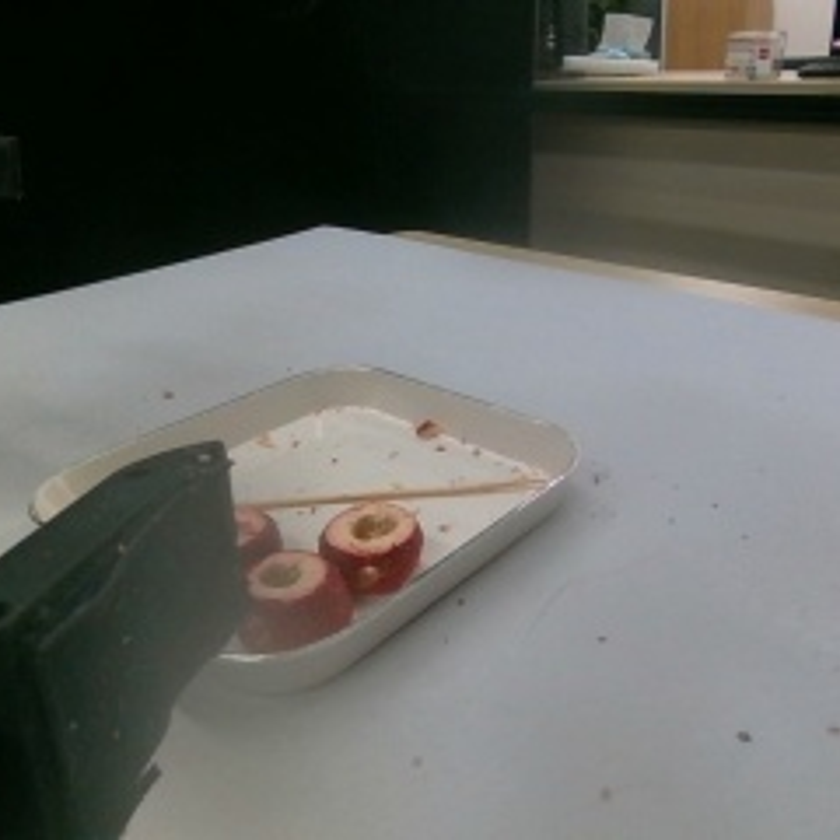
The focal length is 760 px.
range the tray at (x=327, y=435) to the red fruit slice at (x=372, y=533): 4.1 inches
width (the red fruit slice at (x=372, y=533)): 1.2 inches
